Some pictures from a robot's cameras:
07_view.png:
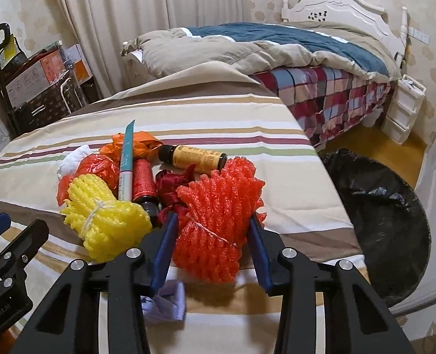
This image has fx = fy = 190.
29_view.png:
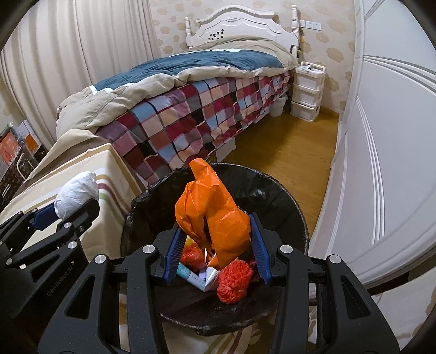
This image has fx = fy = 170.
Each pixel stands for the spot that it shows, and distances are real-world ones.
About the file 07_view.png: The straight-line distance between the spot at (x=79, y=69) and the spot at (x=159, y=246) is 179.9 cm.
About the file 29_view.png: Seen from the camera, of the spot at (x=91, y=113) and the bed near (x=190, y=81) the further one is the bed near (x=190, y=81).
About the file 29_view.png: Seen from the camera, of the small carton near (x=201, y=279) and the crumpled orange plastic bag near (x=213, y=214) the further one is the small carton.
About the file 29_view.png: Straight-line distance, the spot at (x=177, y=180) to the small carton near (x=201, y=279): 18.3 cm.
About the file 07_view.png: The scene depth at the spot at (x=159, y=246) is 8.3 cm.
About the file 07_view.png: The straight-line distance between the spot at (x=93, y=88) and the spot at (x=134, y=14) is 82.0 cm.
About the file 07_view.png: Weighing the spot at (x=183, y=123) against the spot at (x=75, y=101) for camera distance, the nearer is the spot at (x=183, y=123).
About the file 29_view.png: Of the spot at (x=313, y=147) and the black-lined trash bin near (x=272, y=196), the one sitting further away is the spot at (x=313, y=147).
